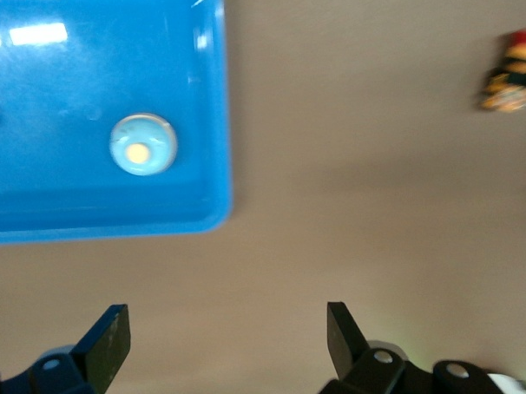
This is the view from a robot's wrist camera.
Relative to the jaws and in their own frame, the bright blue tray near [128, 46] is 0.106 m left, 0.177 m up and 0.183 m forward.
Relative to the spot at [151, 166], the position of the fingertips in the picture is lower.
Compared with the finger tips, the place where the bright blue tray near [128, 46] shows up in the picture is higher.
